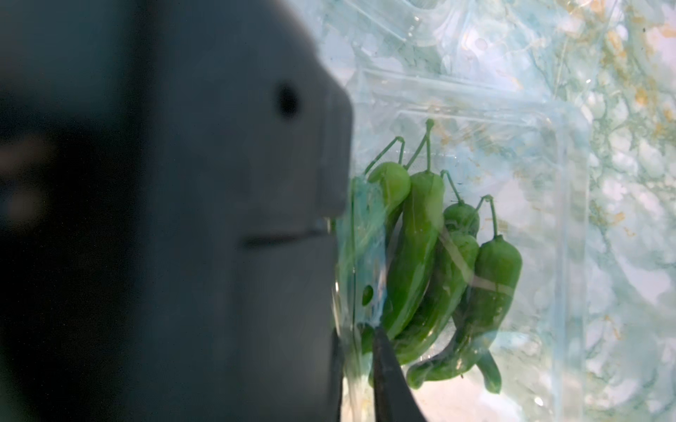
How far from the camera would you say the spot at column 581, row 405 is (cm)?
19.9
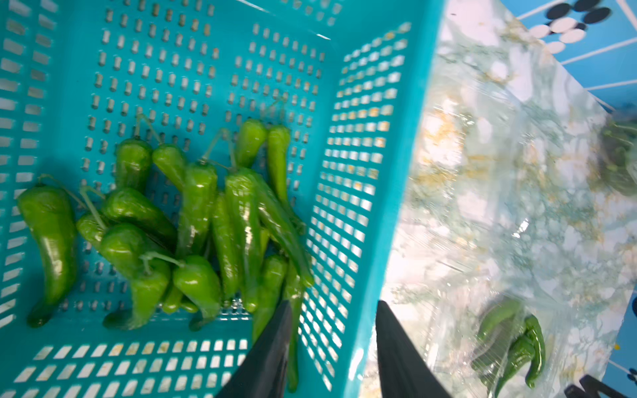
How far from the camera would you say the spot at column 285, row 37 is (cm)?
20.7
